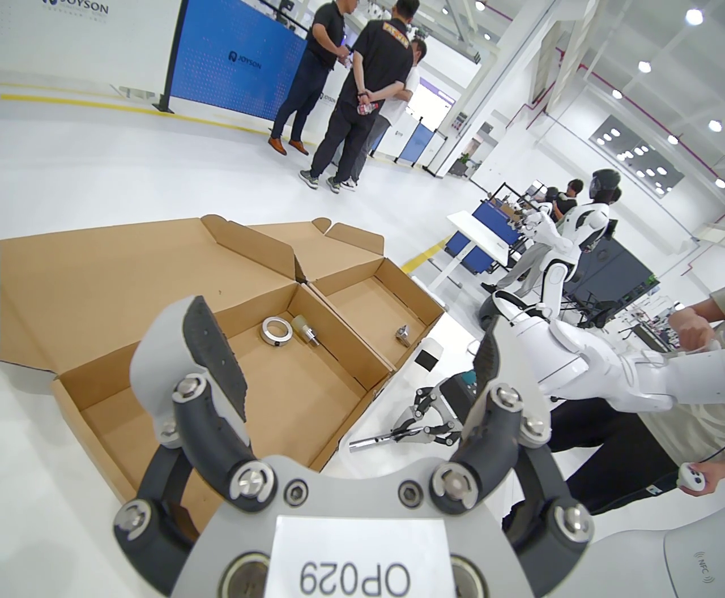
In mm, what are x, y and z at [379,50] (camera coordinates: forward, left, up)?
(2037, -219, 2004)

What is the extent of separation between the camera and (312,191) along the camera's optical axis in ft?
8.537

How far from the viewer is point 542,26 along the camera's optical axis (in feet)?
12.148

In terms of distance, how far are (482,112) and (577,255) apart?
414.0cm

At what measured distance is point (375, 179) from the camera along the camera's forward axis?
416.9 cm

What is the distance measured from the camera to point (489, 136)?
5.908 metres

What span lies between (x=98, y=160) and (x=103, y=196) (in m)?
0.363

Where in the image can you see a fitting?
(305, 328)

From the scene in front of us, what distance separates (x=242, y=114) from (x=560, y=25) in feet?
17.525

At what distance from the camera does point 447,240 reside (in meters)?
3.888

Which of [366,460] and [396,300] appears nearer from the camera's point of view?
[366,460]

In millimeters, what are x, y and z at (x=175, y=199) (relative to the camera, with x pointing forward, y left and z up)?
(1545, 1034, 611)

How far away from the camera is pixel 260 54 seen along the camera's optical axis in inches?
98.51

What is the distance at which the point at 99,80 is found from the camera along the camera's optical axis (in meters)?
1.815

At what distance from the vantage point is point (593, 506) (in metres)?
0.807

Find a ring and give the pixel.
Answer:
(276, 329)

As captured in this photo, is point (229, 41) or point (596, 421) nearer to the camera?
point (596, 421)

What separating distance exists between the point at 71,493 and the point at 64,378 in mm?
100

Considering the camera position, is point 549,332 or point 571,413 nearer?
point 549,332
